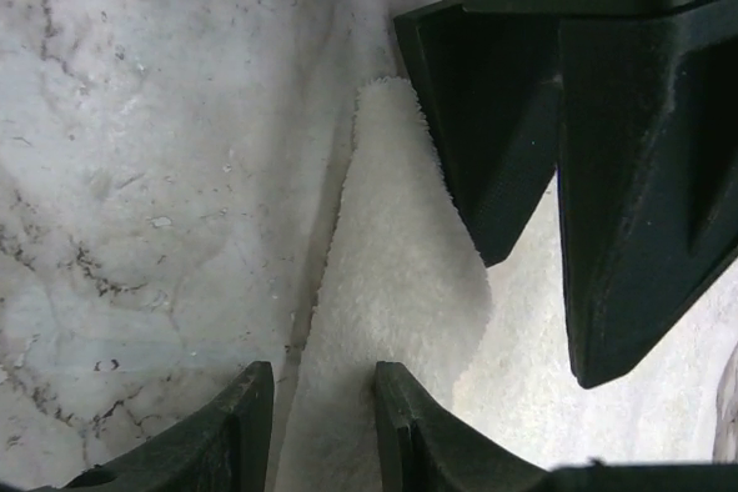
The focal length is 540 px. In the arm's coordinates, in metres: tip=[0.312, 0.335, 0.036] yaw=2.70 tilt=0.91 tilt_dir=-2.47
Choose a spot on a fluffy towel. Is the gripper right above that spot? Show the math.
Fluffy towel: at (406, 305)
Spot straight below the gripper: (307, 363)
Error right in the picture ≈ 0.026 m
Error up in the picture ≈ 0.017 m
Picture right, in the arm's axes = (cos(yaw), sin(yaw)) = (cos(2.70), sin(2.70)) = (-0.904, 0.427)
Picture up, in the arm's axes = (-sin(yaw), cos(yaw)) = (-0.427, -0.904)
Move = error right × picture right + error up × picture up = 0.026 × (-0.904, 0.427) + 0.017 × (-0.427, -0.904) = (-0.031, -0.004) m
New position = tip + move = (0.312, 0.335) + (-0.031, -0.004) = (0.281, 0.331) m
Length of the move = √((-0.031)² + (-0.004)²) = 0.031 m
Lined up (within 0.02 m)? 0.031 ≥ 0.02, so no
